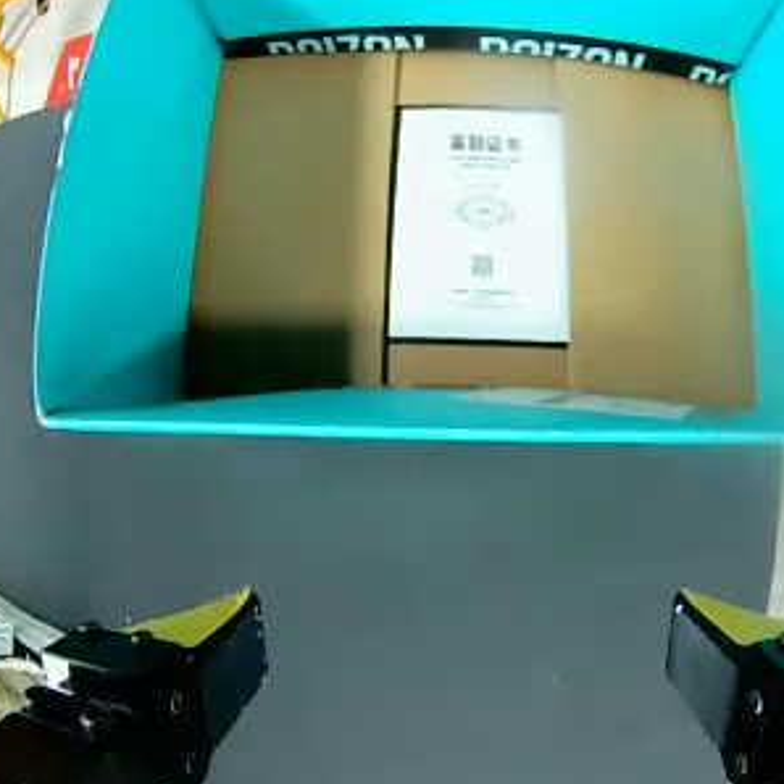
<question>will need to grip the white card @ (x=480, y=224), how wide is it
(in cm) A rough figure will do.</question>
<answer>About 11 cm</answer>
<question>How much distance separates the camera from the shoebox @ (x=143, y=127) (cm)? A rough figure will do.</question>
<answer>About 25 cm</answer>
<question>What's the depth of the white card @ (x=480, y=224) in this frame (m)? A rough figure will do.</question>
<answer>About 0.35 m</answer>
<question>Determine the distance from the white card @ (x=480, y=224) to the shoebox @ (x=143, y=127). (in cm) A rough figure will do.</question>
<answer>About 22 cm</answer>
